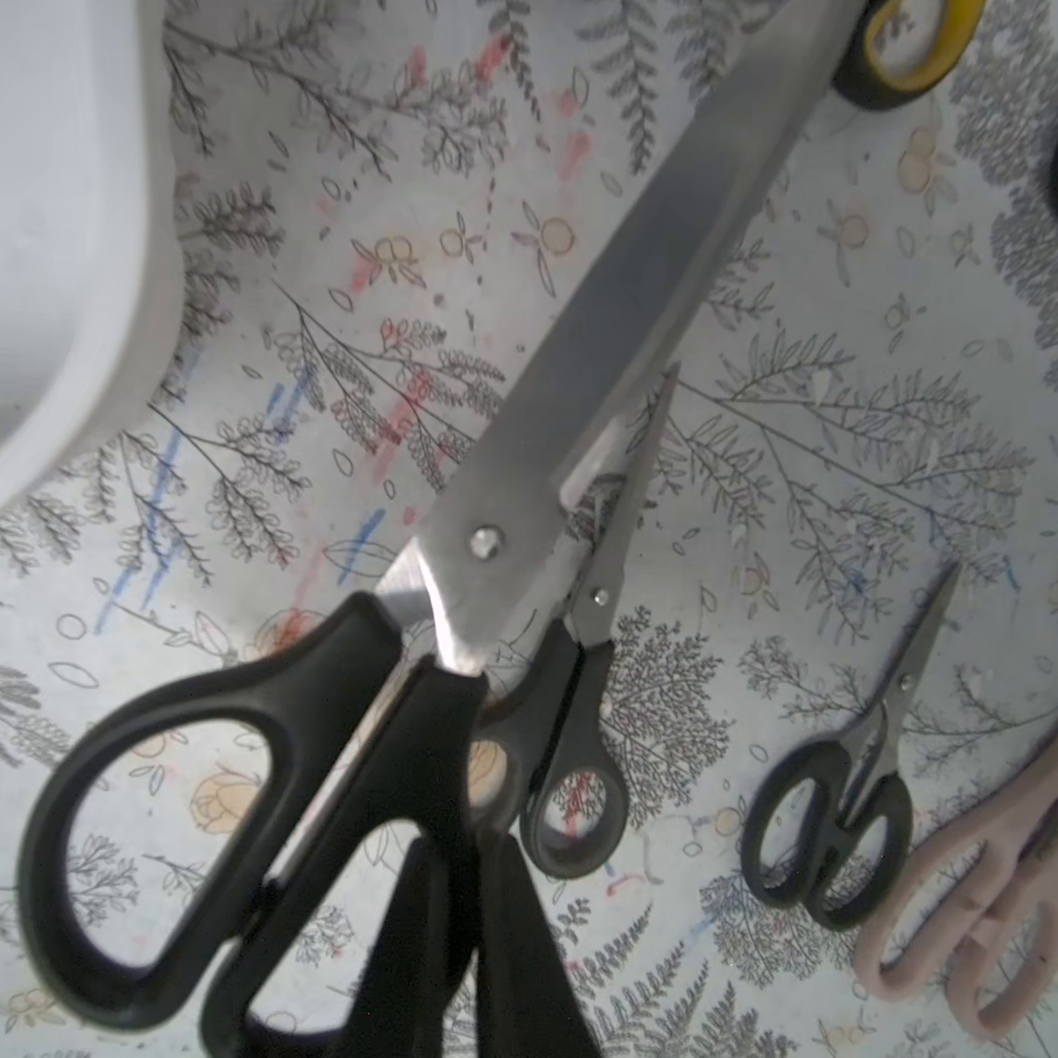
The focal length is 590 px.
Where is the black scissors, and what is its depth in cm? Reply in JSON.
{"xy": [849, 802], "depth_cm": 19.3}
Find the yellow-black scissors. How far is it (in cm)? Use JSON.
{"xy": [872, 85], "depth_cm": 15.3}
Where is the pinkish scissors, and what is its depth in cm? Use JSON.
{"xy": [1031, 824], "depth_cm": 20.4}
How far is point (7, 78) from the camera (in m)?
0.13
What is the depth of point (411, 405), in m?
0.15
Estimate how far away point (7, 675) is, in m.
0.14
